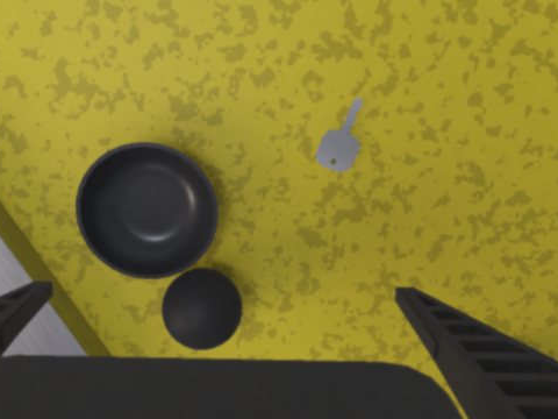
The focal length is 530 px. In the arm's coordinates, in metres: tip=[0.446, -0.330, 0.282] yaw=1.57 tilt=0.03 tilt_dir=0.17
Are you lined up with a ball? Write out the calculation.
Ball: at (201, 309)
Going straight down, the gripper lands at: (234, 164)
Gap right in the picture ~ -0.019 m
Gap up in the picture ~ -0.083 m
Picture right, in the arm's axes = (cos(yaw), sin(yaw)) = (cos(1.57), sin(1.57)) = (0.001, 1.000)
Picture up, in the arm's axes = (-sin(yaw), cos(yaw)) = (-1.000, 0.001)
Move = gap right * picture right + gap up * picture up = -0.019 * (0.001, 1.000) + (-0.083) * (-1.000, 0.001) = (0.083, -0.019) m
Target = tip + move = (0.446, -0.330) + (0.083, -0.019) = (0.529, -0.349) m
Distance to move = sqrt(0.083**2 + (-0.019)**2) = 0.085 m
Lined up (within 0.02 m)? 0.085 >= 0.02, so no
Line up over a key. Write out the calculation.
Key: at (340, 143)
Going straight down, the gripper lands at: (234, 164)
Gap right in the picture ~ 0.070 m
Gap up in the picture ~ 0.015 m
Picture right, in the arm's axes = (cos(yaw), sin(yaw)) = (cos(1.57), sin(1.57)) = (0.001, 1.000)
Picture up, in the arm's axes = (-sin(yaw), cos(yaw)) = (-1.000, 0.001)
Move = gap right * picture right + gap up * picture up = 0.070 * (0.001, 1.000) + 0.015 * (-1.000, 0.001) = (-0.015, 0.070) m
Target = tip + move = (0.446, -0.330) + (-0.015, 0.070) = (0.431, -0.260) m
Distance to move = sqrt((-0.015)**2 + 0.070**2) = 0.072 m
Already lined up (within 0.02 m)? 0.072 >= 0.02, so no
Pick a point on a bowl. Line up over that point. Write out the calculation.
Bowl: at (147, 211)
Going straight down, the gripper lands at: (234, 164)
Gap right in the picture ~ -0.060 m
Gap up in the picture ~ -0.034 m
Picture right, in the arm's axes = (cos(yaw), sin(yaw)) = (cos(1.57), sin(1.57)) = (0.001, 1.000)
Picture up, in the arm's axes = (-sin(yaw), cos(yaw)) = (-1.000, 0.001)
Move = gap right * picture right + gap up * picture up = -0.060 * (0.001, 1.000) + (-0.034) * (-1.000, 0.001) = (0.034, -0.060) m
Target = tip + move = (0.446, -0.330) + (0.034, -0.060) = (0.480, -0.390) m
Distance to move = sqrt(0.034**2 + (-0.060)**2) = 0.069 m
Already lined up (within 0.02 m)? 0.069 >= 0.02, so no
